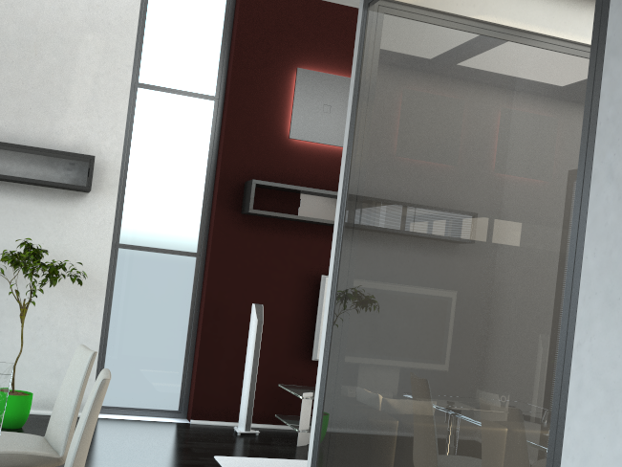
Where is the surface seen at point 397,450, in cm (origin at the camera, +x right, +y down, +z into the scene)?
(29, 73, 284)

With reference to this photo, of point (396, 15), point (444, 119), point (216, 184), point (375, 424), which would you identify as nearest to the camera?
point (444, 119)

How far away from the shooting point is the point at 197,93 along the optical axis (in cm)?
806

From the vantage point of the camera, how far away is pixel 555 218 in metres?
2.14

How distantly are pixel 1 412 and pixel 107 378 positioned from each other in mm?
568

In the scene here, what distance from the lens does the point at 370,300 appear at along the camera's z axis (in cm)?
324

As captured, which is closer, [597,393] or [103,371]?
[597,393]

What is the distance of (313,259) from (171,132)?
5.93 ft

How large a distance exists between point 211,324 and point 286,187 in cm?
145

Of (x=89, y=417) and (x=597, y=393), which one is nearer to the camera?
(x=597, y=393)

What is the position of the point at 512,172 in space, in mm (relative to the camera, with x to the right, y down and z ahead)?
(561, -168, 2372)

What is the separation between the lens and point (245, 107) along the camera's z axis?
7.98 m

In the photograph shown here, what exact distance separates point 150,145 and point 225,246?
117 centimetres

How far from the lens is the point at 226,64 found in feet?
26.7

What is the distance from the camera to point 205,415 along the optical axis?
7815mm

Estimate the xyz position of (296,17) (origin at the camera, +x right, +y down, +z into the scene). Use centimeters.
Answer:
(-14, -205, 816)

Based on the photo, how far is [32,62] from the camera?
7408 mm

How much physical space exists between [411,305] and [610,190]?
3.46ft

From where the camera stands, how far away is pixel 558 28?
2249 millimetres

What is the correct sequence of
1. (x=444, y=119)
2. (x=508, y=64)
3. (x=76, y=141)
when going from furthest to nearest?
(x=76, y=141) > (x=444, y=119) > (x=508, y=64)

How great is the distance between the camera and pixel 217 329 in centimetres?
786

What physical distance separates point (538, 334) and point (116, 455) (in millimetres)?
4655

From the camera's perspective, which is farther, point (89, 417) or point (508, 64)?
point (89, 417)
